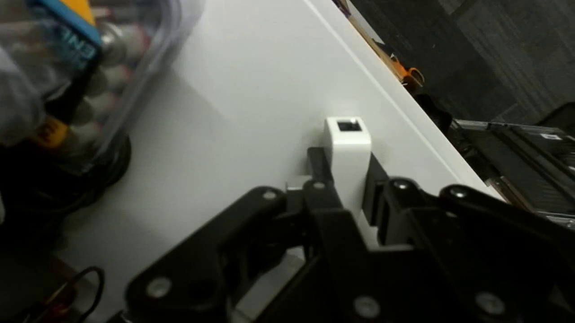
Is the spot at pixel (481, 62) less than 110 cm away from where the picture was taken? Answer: No.
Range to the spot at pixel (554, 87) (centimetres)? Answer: The camera is 180.5 cm from the spot at pixel (554, 87).
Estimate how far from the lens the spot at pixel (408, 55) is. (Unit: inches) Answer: Estimated at 73.3 in.
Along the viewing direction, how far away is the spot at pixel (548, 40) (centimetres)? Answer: Its depth is about 172.2 cm.
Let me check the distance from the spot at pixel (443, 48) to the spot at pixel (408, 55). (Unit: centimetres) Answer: That's roughly 18.4 cm.
